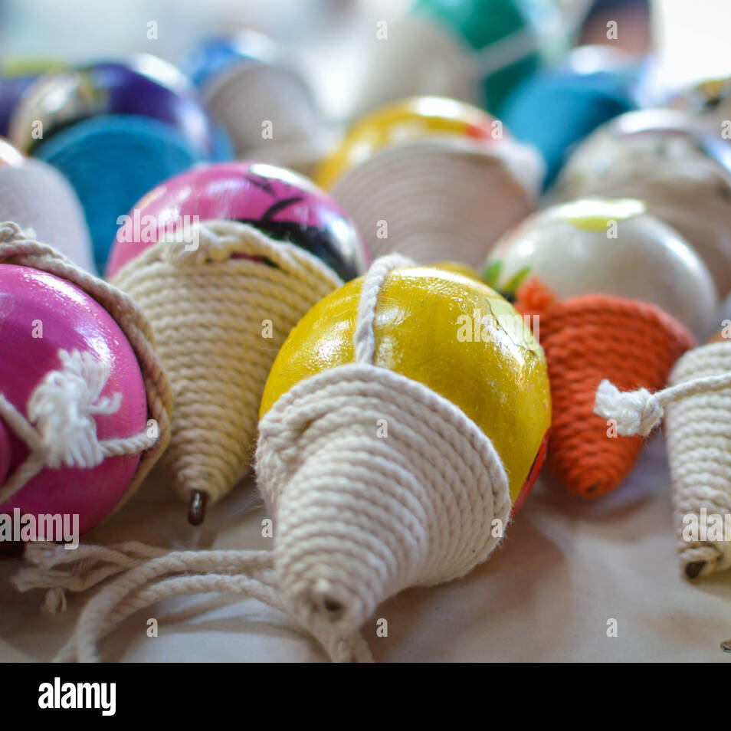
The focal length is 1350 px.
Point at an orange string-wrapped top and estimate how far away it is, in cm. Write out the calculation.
Location: (585, 366)
Edge pixels: (588, 496), (603, 295)
Span in pixels = sqrt((603 - 588)^2 + (496 - 295)^2) = 202 px
True span ≈ 4.6 cm
Distance from the camera = focal length * true span / span in pixels = 1350 * 4.6 / 202 = 30.7 cm
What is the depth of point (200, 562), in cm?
26.9
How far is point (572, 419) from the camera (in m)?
0.300
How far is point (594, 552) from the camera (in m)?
0.290
